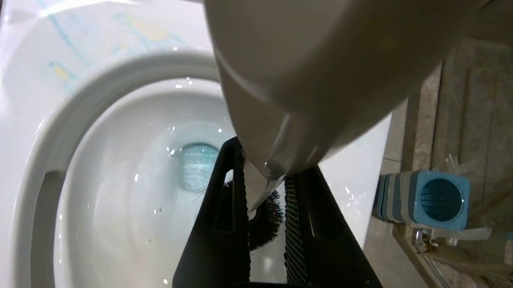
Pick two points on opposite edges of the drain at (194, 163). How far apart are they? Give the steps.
Actual span ≈ 7.9 cm
Edge pixels: (186, 189), (202, 142)
Apparent span = √((202 − 186)² + (189 − 142)²) = 50 px
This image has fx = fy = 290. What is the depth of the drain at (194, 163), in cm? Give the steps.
Distance = focal length × actual span ÷ apparent span = 290 × 7.9 ÷ 50 = 45.8 cm
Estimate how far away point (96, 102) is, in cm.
31.1
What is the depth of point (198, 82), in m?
0.34
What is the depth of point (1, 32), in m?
0.27
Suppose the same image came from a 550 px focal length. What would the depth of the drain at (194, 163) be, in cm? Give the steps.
Distance = focal length × actual span ÷ apparent span = 550 × 7.9 ÷ 50 = 86.9 cm
